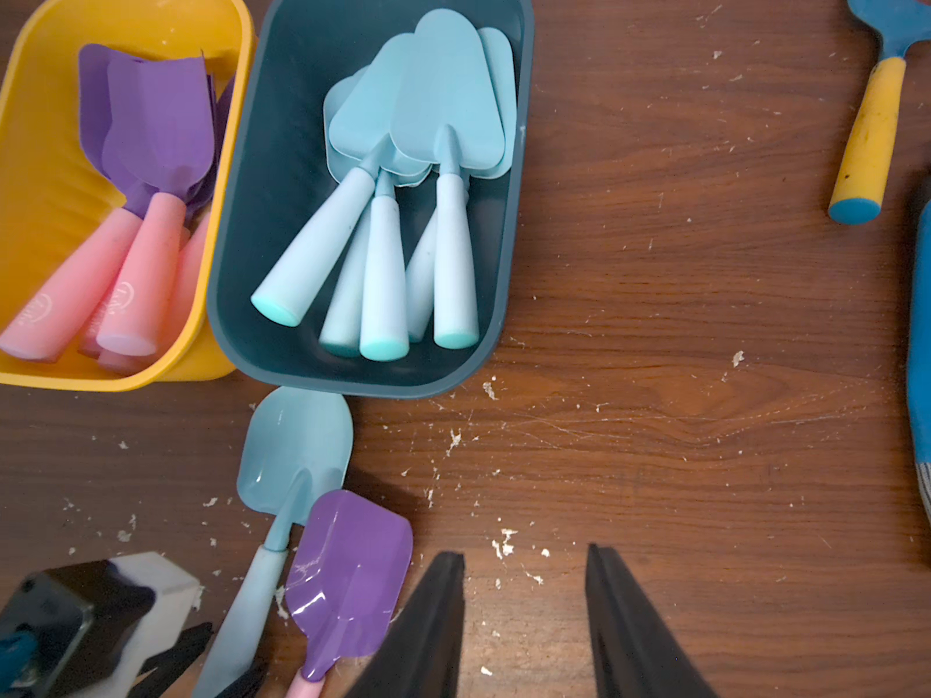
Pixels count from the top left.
Relative to the jaws and in their own frame, the teal box at <262, 181> is 15.1cm to the left, 6.8cm up and 18.5cm forward.
